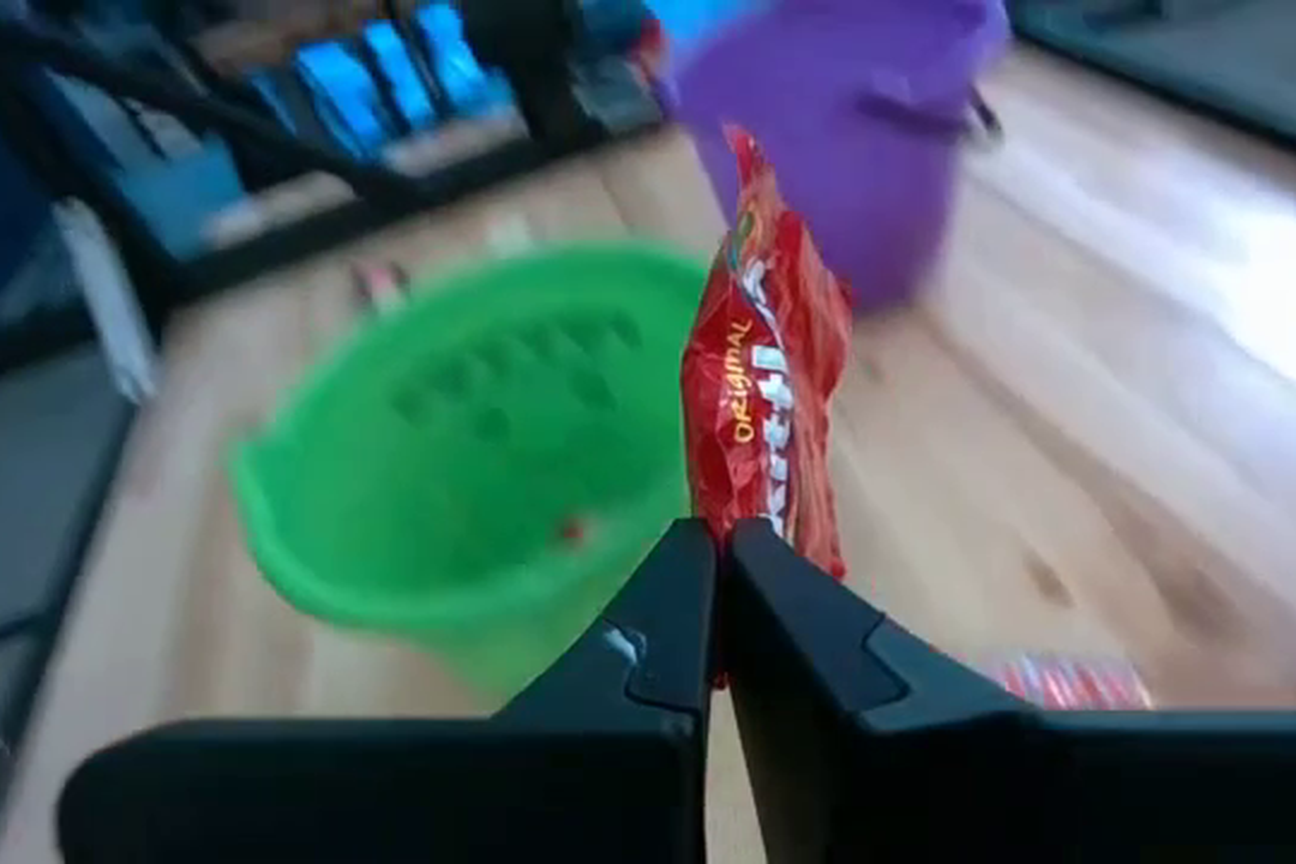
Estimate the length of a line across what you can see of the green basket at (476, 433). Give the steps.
Real size ≈ 16.0 cm
Opposite edges: (329, 621), (690, 259)
Size in the image = sqrt((690 - 329)^2 + (621 - 259)^2) = 511 px
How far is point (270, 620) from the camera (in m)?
0.379
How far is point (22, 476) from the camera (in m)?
0.542
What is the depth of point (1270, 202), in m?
0.417
